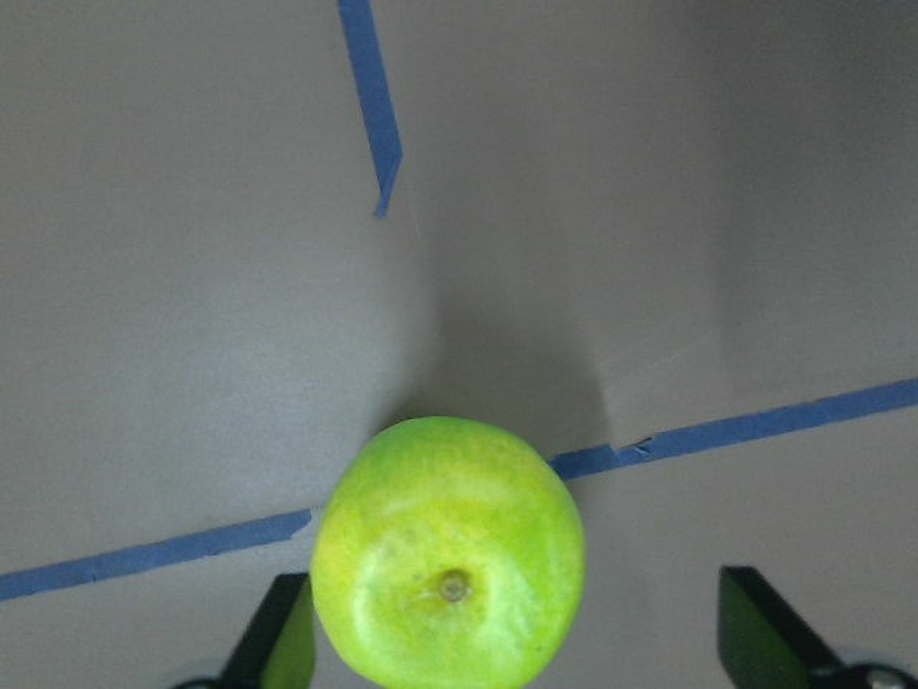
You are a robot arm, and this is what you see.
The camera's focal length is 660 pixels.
### Is the fingertip distance to the green apple shorter than 12 millimetres? Yes or no?
No

